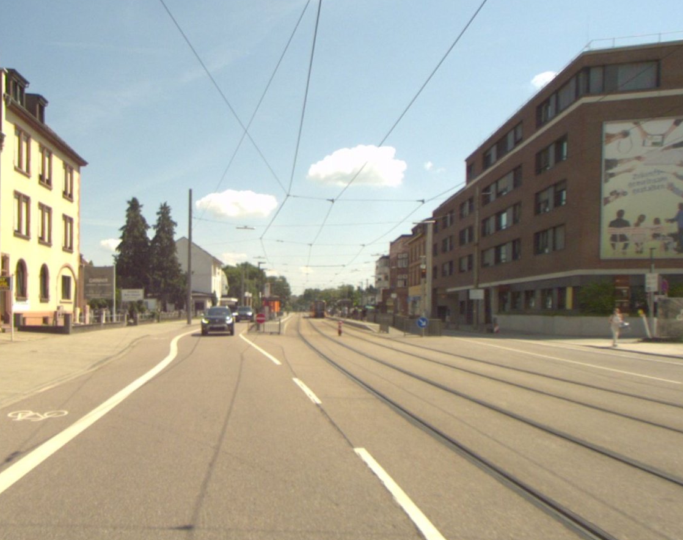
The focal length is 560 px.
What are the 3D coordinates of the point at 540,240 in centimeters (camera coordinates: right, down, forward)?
(1346, -194, 4646)

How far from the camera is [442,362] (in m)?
17.2

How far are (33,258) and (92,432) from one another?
79.4 ft

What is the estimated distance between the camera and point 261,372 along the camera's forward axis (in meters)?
13.1

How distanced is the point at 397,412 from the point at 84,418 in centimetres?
482

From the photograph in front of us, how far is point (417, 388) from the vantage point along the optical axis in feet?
38.7

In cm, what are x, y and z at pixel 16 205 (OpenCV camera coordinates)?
(-1639, -342, 2531)

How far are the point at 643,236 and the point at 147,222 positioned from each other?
56.2 meters

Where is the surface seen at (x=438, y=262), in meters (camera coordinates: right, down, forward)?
(10.90, -0.74, 76.21)

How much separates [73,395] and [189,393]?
235 centimetres

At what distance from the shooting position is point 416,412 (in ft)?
29.4

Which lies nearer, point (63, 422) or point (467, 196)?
point (63, 422)

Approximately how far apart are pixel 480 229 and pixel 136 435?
5533 centimetres

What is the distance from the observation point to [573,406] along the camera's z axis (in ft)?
33.9

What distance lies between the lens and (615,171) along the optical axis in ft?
131

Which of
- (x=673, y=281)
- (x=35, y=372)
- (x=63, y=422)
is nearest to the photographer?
(x=63, y=422)

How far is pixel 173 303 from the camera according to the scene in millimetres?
74727

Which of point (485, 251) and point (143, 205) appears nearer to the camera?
point (485, 251)

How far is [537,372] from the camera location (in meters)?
15.3

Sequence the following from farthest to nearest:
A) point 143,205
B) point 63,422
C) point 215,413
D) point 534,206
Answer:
1. point 143,205
2. point 534,206
3. point 215,413
4. point 63,422

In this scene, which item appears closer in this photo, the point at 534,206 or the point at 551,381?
the point at 551,381

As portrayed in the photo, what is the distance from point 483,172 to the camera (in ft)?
195

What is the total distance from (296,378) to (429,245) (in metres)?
71.6
